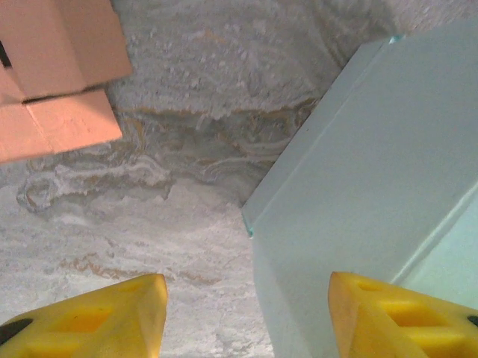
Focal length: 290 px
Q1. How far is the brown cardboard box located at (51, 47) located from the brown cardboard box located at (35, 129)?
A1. Approximately 0.058 metres.

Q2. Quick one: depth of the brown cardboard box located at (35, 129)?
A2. 0.180 metres.

